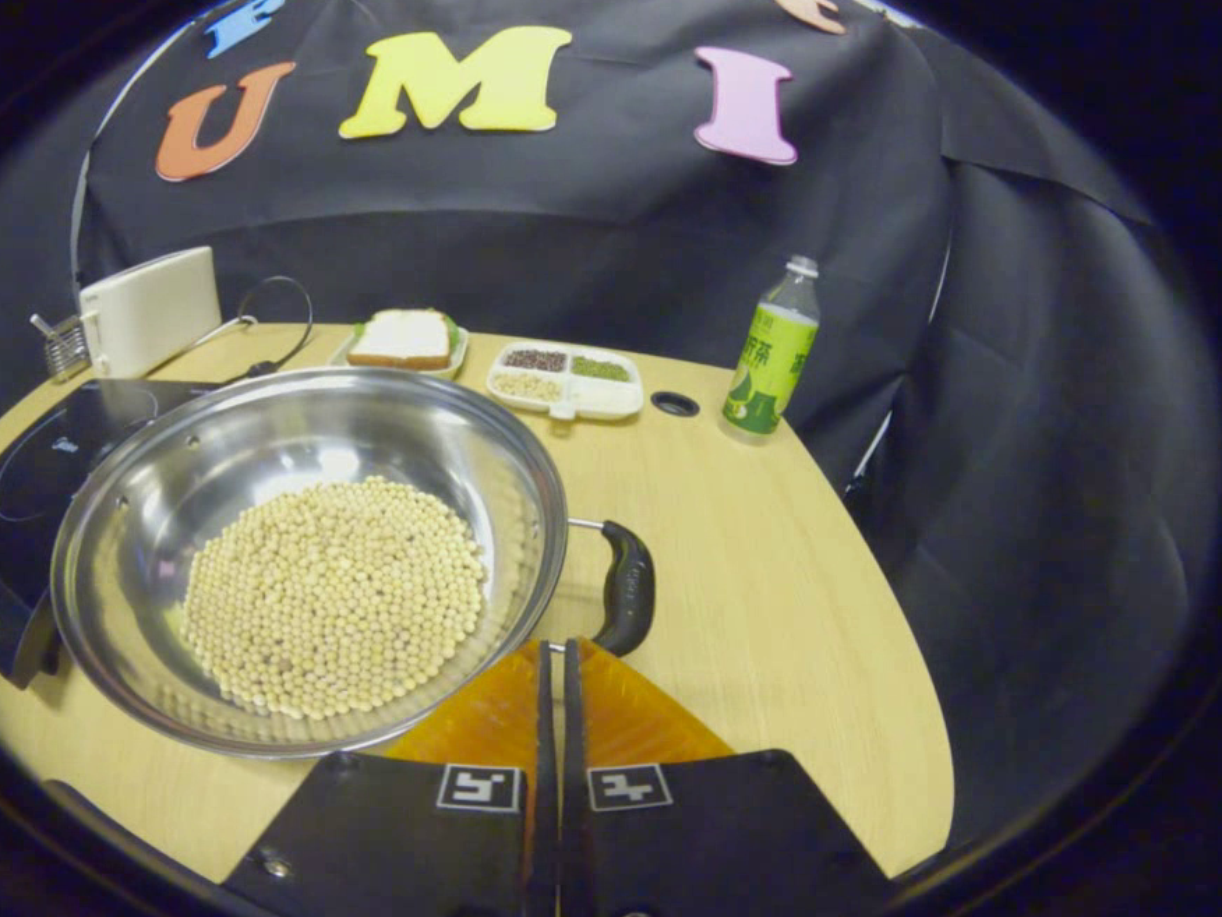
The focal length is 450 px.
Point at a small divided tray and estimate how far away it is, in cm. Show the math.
Location: (544, 388)
Edge pixels: (486, 374), (642, 389)
Apparent span = √((642 − 486)² + (389 − 374)²) = 157 px
Real span ≈ 16.2 cm
Distance from the camera = focal length × real span ÷ apparent span = 450 × 16.2 ÷ 157 = 46.4 cm
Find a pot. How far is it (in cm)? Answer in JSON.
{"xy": [290, 430], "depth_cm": 26.7}
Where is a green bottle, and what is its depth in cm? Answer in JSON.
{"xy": [787, 318], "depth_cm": 33.7}
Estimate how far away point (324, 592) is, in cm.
20.4
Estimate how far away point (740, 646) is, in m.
0.22
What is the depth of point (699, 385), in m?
0.52
